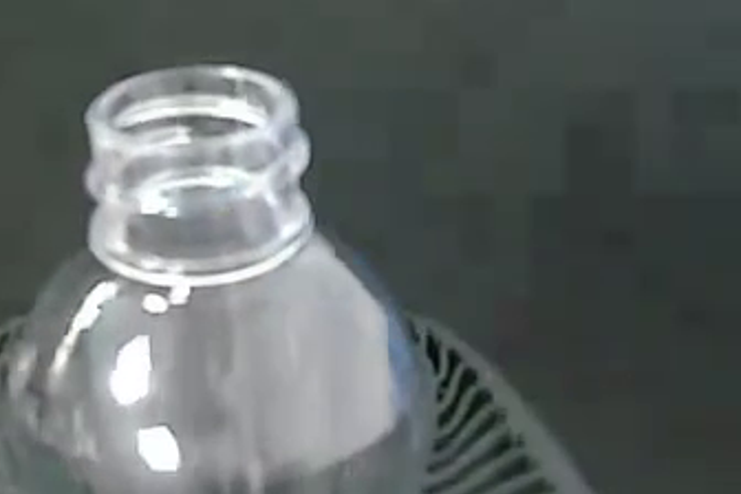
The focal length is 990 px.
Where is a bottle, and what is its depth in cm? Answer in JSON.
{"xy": [221, 404], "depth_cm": 12.2}
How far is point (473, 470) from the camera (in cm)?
11.7
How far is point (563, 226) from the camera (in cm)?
31.5
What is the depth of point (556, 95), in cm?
33.4
